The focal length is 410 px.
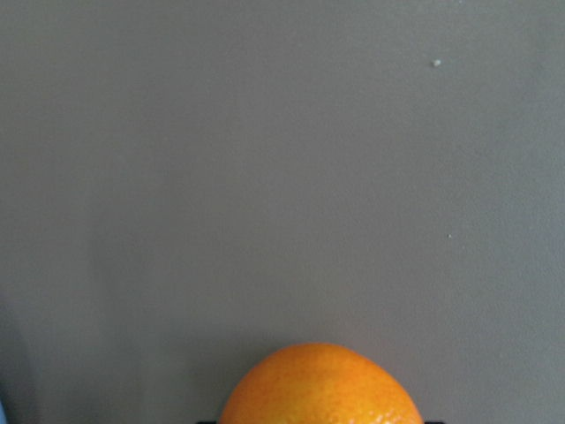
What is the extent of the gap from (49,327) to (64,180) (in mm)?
66

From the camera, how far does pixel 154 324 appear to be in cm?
17.9

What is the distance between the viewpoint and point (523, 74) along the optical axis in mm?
171

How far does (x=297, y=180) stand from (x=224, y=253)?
0.045 m

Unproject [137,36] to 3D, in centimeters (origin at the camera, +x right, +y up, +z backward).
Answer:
(-6.5, 7.7, -18.1)

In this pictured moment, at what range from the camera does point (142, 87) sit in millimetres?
180

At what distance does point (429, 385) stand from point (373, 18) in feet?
0.519

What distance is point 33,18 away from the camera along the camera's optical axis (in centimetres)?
18.4

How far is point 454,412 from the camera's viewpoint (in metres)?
0.171

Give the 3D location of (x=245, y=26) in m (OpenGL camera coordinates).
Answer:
(-0.016, 0.081, -0.178)

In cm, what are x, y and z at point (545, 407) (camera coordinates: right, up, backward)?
(10.9, -8.2, -16.9)

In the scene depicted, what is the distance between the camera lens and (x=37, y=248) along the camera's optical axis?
0.600 ft

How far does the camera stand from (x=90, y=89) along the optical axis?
0.182 m

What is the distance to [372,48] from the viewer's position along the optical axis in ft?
0.574

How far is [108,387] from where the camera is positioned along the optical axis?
0.592 feet

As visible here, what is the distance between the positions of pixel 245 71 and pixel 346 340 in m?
0.124

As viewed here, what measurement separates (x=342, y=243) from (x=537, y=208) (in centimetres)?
8.2

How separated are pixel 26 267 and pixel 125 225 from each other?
4.9 cm
